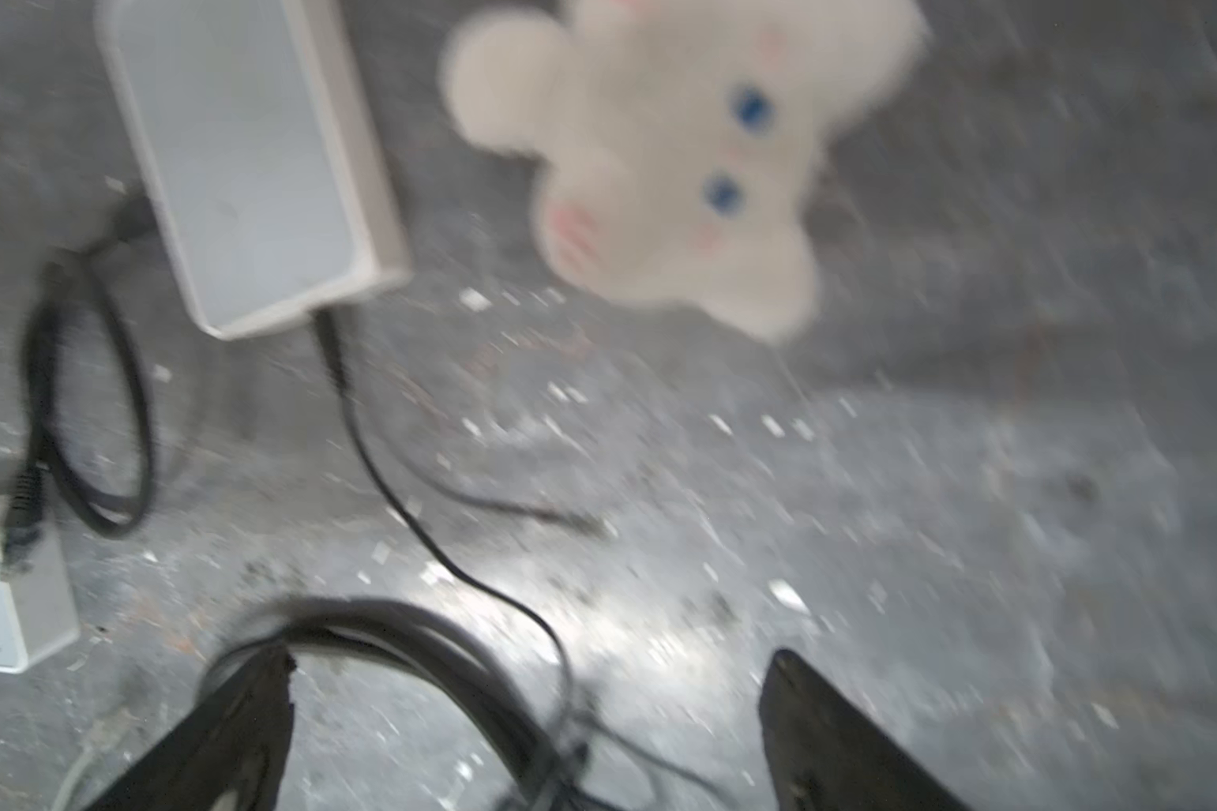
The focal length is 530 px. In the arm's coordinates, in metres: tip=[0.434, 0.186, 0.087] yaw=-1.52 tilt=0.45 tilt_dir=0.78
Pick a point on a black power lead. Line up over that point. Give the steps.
Black power lead: pixel (41, 383)
Where the gripper would land: (599, 511)
Error right in the image ≈ -0.241 m
Error up in the image ≈ 0.028 m
Image right, in the arm's axes = (cos(yaw), sin(yaw)) = (cos(-1.52), sin(-1.52)) = (0.051, -0.999)
Image up, in the arm's axes = (-sin(yaw), cos(yaw)) = (0.999, 0.051)
Move = error right × image right + error up × image up = -0.241 × (0.051, -0.999) + 0.028 × (0.999, 0.051) = (0.016, 0.242) m
Target = tip + move = (0.434, 0.186) + (0.016, 0.242) = (0.450, 0.428) m
Distance to move = √(0.016² + 0.242²) = 0.243 m
Already lined up (within 0.02 m)? 0.243 ≥ 0.02, so no
